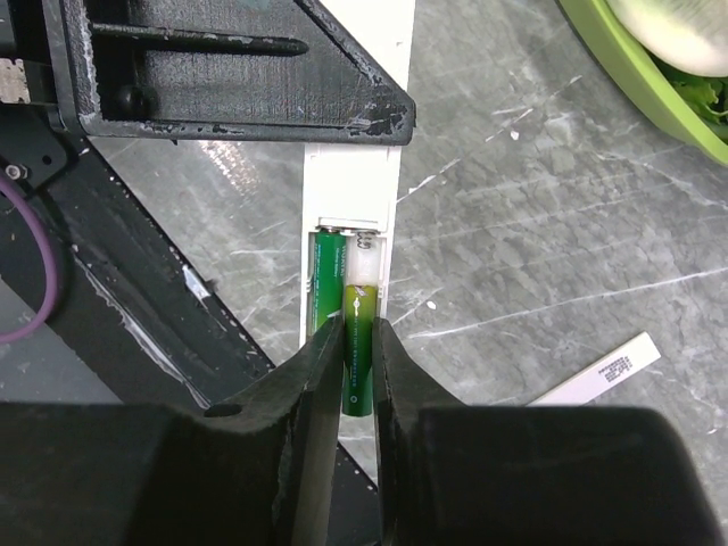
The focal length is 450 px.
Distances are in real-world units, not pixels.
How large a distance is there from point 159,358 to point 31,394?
0.112 m

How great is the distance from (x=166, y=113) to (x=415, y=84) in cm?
23.2

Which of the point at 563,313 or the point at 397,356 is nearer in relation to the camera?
the point at 397,356

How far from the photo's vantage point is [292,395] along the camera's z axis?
0.082 m

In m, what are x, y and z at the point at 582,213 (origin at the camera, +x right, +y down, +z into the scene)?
(0.163, -0.044, 0.345)

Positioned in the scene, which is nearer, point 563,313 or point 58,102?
point 58,102

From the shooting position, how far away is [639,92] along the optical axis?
278 mm

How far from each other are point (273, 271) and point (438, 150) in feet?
0.506

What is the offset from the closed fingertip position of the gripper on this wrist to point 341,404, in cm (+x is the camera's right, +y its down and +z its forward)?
(-0.5, 2.6, 0.1)

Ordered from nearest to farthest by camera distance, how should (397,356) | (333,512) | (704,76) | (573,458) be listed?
1. (573,458)
2. (397,356)
3. (704,76)
4. (333,512)

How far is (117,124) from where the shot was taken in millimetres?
107

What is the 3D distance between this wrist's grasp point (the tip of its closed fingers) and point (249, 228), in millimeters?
213

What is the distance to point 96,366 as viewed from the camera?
35.7 centimetres

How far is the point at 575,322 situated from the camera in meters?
0.369

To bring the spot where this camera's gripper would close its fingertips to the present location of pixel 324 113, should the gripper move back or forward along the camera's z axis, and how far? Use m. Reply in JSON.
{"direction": "back", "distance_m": 0.028}

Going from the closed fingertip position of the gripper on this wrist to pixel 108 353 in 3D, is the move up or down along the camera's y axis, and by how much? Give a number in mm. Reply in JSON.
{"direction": "down", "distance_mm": 47}

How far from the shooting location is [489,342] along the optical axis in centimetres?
37.0

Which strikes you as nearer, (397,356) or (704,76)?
(397,356)

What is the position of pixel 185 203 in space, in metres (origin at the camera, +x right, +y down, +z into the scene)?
(-0.138, -0.050, 0.330)

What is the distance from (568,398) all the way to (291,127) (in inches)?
14.14

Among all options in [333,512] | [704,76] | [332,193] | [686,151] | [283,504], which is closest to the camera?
[283,504]

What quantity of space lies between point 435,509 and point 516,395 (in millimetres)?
386

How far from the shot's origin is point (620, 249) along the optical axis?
354mm

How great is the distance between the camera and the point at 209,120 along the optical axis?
0.395 ft

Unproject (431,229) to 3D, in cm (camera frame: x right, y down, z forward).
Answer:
(4.5, -3.2, 34.3)

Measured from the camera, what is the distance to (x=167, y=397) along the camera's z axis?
1.200 ft

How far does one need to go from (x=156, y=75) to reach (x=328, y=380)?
91mm
